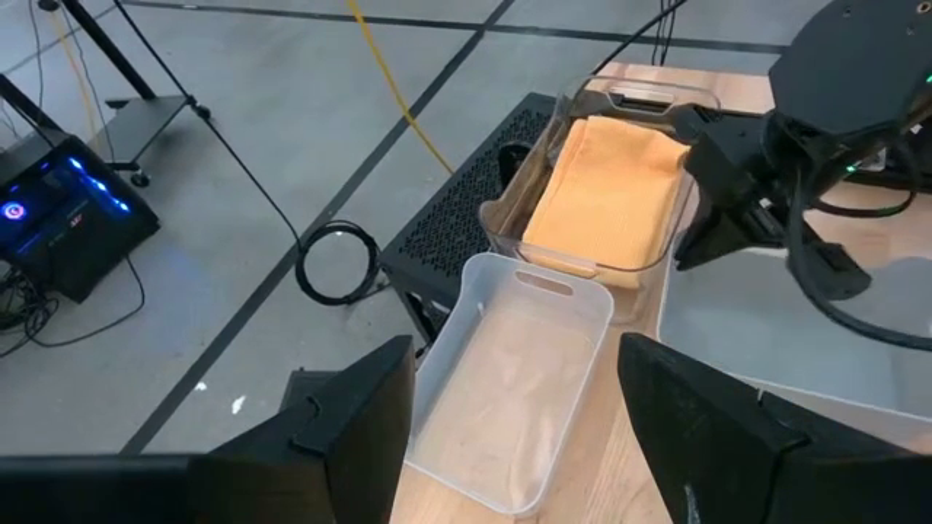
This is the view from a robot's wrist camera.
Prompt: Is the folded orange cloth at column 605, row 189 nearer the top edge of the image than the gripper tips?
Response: yes

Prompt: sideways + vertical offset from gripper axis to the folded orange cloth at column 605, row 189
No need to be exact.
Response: 14 cm to the right / 4 cm down

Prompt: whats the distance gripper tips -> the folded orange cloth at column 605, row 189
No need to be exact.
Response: approx. 44 cm

